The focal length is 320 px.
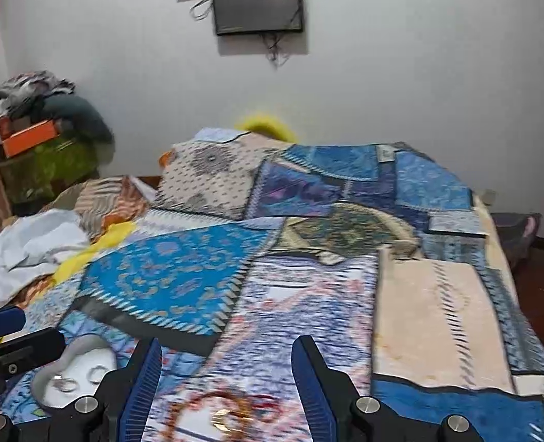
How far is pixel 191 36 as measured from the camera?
1.326m

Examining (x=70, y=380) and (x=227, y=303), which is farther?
(x=227, y=303)

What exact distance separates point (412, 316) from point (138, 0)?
1733 millimetres

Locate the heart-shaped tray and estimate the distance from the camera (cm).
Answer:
(79,378), 22.9 cm

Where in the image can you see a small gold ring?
(225,420)

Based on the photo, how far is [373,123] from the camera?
1.427m

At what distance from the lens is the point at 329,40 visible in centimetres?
126.1

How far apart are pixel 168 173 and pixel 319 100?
954mm

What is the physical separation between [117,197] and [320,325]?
97.8 centimetres

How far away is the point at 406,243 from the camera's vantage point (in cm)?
47.4

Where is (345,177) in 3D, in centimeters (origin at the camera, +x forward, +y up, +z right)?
(78.1, 11.0, 18.6)

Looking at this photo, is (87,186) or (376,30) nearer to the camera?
(87,186)

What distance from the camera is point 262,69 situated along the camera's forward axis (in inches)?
54.31

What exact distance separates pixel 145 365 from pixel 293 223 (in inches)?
18.17

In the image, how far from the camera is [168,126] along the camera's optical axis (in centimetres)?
158.2

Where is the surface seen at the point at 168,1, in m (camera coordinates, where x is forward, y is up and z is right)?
(1.234, 1.101, -0.441)

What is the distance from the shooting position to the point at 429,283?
365 mm

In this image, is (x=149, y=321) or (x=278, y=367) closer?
(x=278, y=367)

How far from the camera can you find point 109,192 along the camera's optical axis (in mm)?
1045

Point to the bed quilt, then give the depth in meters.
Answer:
(439, 317), 0.313 meters
